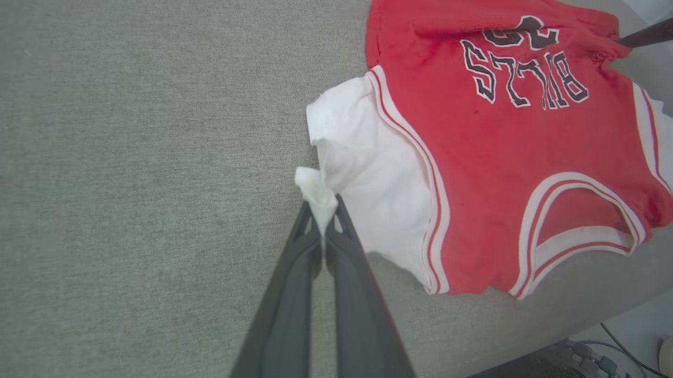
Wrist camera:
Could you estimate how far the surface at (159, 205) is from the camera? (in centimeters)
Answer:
15
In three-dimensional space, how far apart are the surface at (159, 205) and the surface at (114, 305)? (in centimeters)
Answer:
6
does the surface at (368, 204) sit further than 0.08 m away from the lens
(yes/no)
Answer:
yes
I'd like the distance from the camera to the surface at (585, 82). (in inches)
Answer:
10
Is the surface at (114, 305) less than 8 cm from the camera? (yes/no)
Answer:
no
